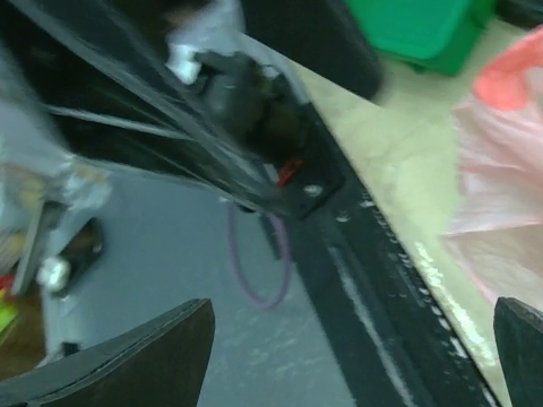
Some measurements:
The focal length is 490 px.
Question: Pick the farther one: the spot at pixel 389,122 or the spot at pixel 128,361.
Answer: The spot at pixel 389,122

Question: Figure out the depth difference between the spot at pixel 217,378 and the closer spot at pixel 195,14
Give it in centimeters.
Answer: About 34cm

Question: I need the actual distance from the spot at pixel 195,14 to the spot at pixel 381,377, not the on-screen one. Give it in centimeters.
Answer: About 33cm

